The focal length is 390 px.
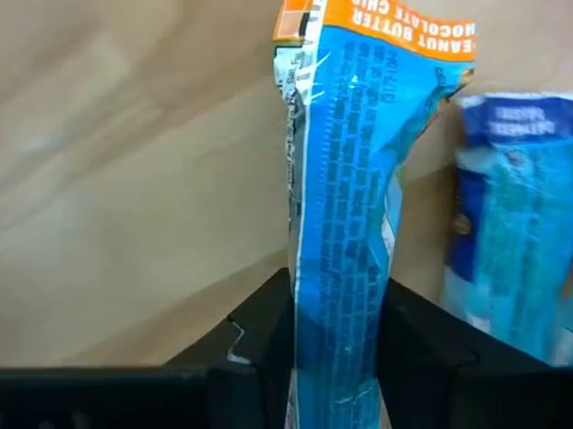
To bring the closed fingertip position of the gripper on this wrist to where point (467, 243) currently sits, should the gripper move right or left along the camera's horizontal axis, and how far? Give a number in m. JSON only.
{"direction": "right", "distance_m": 0.035}

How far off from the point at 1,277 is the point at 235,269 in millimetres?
65

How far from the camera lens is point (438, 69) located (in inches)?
2.66

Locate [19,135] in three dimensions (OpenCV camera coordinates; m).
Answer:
(-0.064, -0.019, 0.093)

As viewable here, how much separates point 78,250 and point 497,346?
10.3 cm

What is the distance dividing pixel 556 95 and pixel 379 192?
0.06 m

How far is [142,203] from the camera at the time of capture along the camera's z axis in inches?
4.05

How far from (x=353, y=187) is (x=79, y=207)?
74 mm

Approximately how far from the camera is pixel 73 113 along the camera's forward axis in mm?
92

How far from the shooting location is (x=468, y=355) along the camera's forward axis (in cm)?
6.0

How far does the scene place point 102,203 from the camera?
0.335 ft

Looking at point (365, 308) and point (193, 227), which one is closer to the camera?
point (365, 308)

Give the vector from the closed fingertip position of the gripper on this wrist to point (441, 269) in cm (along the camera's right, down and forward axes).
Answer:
(3.3, -0.4, 0.4)

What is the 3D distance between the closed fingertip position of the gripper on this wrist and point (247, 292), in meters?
0.03

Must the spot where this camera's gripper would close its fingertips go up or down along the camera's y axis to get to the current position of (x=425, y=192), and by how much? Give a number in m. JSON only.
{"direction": "up", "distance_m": 0.026}

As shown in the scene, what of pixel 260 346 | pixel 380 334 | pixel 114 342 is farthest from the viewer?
pixel 114 342

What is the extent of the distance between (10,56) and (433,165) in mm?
104

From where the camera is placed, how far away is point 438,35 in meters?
0.07

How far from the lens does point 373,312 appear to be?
0.08 metres

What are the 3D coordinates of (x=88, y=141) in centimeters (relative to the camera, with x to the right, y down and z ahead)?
(-4.8, -1.8, 9.5)

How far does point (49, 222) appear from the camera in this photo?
103 mm

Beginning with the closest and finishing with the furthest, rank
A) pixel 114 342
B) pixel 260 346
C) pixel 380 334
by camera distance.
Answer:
1. pixel 260 346
2. pixel 380 334
3. pixel 114 342

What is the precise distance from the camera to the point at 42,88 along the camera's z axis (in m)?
0.09

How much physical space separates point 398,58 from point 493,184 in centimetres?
4.4

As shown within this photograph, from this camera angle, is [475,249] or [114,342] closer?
[475,249]

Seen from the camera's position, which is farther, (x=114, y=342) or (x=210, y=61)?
(x=114, y=342)

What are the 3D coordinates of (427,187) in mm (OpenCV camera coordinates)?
(38, -7, 104)
